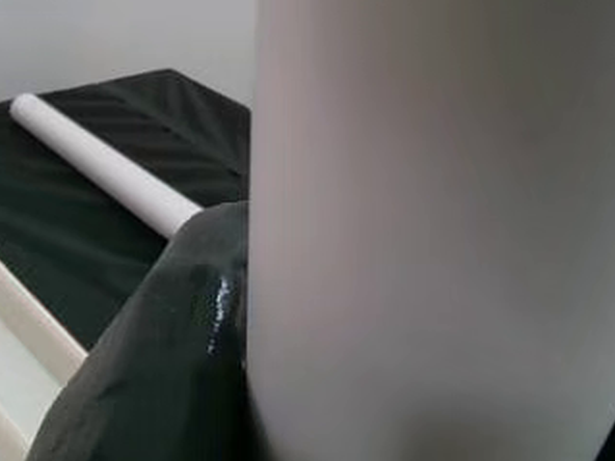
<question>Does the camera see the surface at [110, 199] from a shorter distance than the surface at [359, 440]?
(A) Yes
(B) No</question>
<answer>B</answer>
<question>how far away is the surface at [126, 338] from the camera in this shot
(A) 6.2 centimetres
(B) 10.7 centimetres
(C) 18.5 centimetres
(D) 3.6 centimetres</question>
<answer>A</answer>
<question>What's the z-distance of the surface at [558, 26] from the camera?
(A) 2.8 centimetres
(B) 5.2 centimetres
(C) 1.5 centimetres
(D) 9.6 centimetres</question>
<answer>B</answer>
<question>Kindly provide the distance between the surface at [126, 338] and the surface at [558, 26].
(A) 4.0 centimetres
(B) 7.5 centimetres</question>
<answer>A</answer>
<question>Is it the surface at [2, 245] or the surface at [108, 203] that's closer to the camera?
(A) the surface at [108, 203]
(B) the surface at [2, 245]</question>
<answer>B</answer>
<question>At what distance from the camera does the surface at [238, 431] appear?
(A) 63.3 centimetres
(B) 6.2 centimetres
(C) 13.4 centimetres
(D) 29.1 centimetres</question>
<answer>B</answer>
